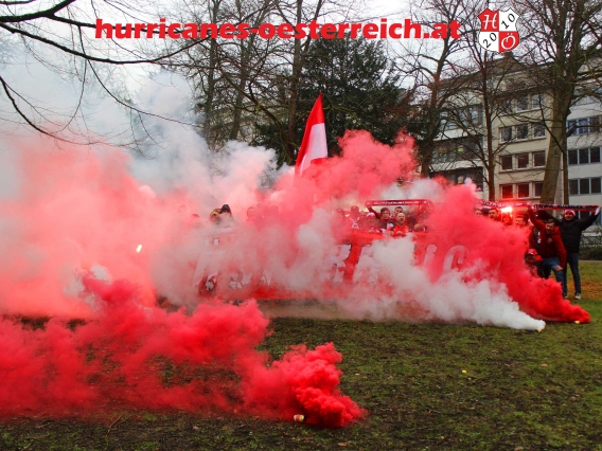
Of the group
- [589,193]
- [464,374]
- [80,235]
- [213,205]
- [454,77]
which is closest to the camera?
[464,374]

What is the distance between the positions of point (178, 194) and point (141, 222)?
1.55m

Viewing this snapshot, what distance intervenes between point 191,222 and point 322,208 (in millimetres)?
2408

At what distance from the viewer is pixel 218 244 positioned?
9721 millimetres

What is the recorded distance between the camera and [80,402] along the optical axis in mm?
4810

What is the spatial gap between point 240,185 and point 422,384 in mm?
7352

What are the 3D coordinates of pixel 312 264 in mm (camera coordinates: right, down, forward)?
(186, 644, 9365)

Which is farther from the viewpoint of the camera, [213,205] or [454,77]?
[454,77]

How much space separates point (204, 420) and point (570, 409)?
9.93 ft

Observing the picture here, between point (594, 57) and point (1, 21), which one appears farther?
point (594, 57)

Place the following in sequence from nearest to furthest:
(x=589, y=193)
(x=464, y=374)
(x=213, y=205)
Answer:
(x=464, y=374), (x=213, y=205), (x=589, y=193)

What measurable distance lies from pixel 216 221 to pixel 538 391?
627 cm

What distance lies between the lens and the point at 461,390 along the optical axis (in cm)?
522

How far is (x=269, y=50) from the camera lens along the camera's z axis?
10.6 m

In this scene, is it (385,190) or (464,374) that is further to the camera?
(385,190)

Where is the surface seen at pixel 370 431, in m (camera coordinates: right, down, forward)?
(0.52, 1.54, 4.20)

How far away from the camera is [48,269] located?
31.4 ft

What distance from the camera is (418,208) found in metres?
10.3

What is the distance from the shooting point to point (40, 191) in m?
9.45

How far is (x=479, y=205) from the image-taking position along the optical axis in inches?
369

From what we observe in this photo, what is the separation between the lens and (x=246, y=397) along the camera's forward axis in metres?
4.84

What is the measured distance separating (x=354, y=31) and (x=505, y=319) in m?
9.09

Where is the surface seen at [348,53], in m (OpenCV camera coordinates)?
(1.63, -5.93, 19.37)
